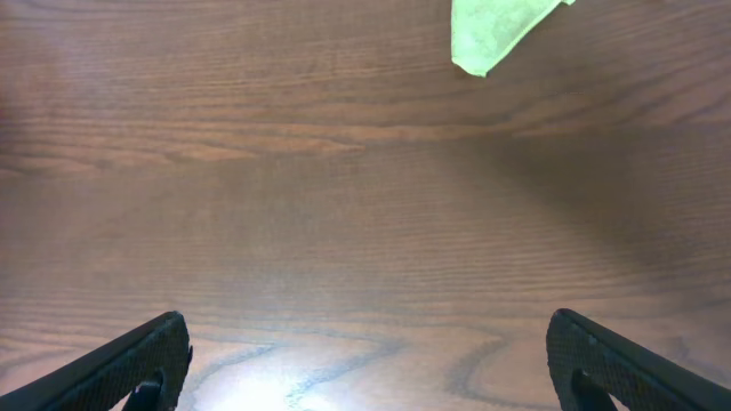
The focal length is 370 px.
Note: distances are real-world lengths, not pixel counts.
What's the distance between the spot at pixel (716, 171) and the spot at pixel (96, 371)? Best guess: 43.5 centimeters.
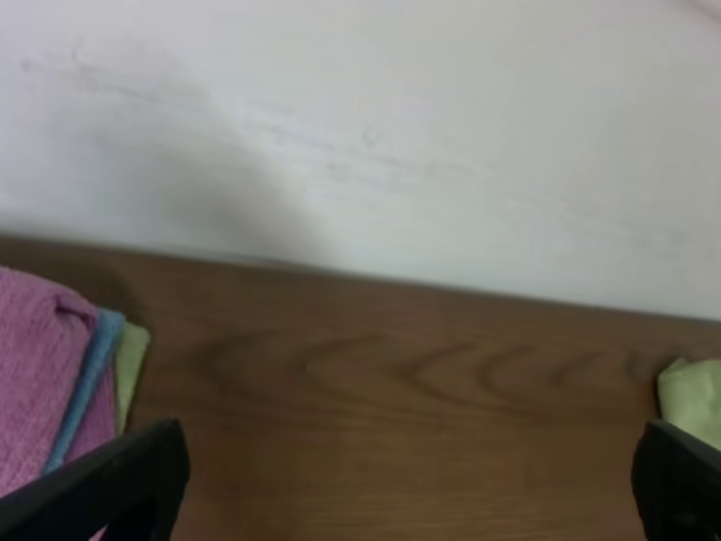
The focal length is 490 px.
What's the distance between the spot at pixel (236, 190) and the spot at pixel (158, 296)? Best guess: 11.7 centimeters.
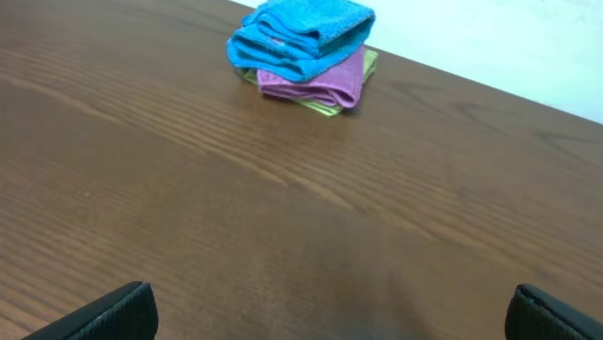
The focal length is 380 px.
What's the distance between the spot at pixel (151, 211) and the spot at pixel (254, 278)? Best guess: 9.3 centimeters.
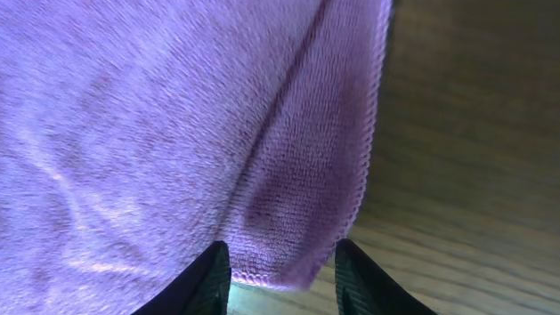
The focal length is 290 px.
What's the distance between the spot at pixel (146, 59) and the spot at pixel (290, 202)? Best guess: 7.6 centimeters.
